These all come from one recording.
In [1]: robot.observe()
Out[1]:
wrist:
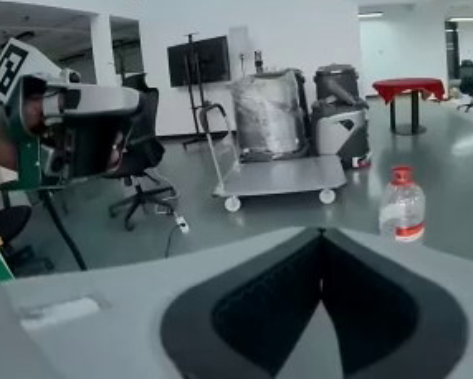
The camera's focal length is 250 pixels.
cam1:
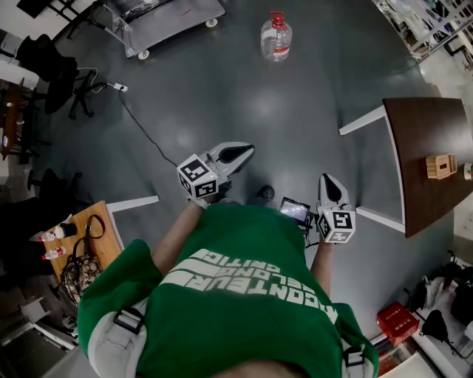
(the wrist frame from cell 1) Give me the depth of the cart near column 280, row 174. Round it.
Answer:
about 225 cm
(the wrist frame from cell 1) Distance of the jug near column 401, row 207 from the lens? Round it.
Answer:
about 111 cm
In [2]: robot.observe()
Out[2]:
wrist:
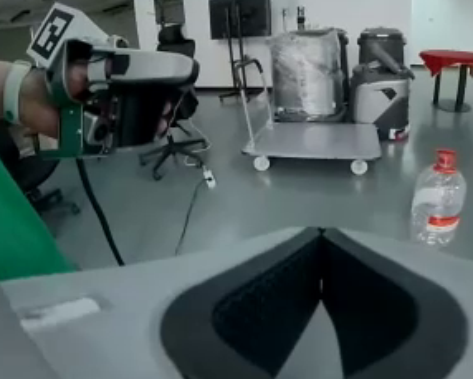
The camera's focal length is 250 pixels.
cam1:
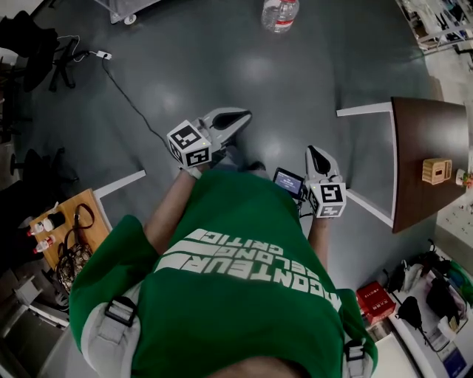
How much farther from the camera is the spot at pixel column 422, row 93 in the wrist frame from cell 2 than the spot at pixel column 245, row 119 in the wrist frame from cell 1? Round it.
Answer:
39 cm
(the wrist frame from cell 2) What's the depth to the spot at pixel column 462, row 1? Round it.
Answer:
about 302 cm
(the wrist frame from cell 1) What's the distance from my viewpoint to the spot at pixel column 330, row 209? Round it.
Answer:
about 192 cm
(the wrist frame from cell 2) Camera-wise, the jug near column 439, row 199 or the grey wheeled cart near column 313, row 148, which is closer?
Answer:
the jug
